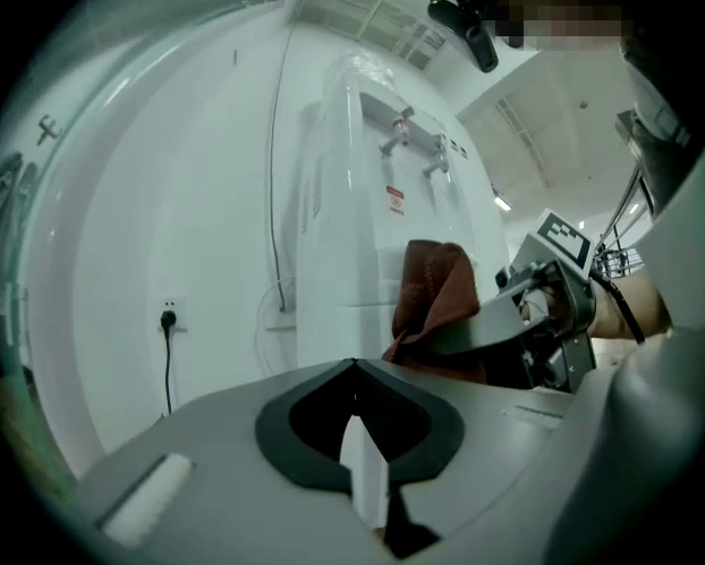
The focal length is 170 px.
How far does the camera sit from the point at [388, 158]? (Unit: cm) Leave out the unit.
24.0
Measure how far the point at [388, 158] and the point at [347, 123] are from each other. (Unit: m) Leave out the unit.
0.086
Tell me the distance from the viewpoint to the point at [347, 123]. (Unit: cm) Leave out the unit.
19.0
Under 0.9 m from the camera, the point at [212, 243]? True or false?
True
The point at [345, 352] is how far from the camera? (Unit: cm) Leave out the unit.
16.0
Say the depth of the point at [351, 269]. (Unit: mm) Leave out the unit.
154
